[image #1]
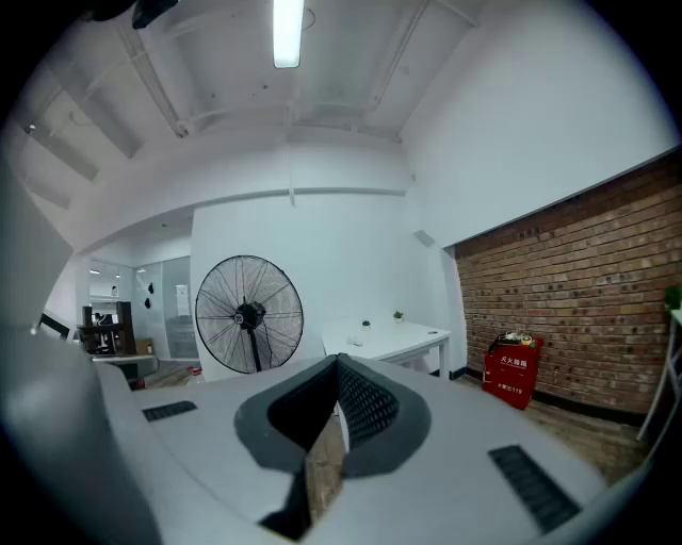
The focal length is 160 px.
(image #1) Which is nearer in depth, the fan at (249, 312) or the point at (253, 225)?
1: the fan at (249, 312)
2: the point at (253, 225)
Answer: 1: the fan at (249, 312)
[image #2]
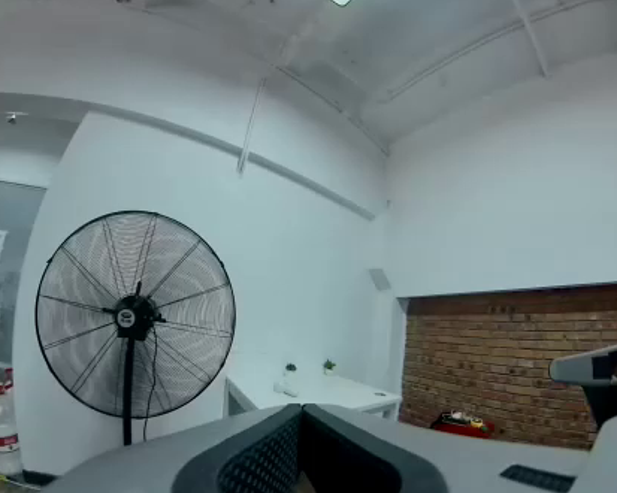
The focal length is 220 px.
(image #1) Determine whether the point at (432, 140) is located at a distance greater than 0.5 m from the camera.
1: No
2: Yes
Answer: 2: Yes
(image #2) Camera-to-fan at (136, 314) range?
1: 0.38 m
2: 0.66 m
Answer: 2: 0.66 m
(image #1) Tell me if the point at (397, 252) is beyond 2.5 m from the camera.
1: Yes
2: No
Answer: 2: No
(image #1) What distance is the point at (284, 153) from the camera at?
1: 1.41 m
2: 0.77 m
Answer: 1: 1.41 m
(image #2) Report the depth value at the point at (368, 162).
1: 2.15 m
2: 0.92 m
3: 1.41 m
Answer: 1: 2.15 m
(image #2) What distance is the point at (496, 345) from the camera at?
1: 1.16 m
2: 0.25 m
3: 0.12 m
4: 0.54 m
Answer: 1: 1.16 m
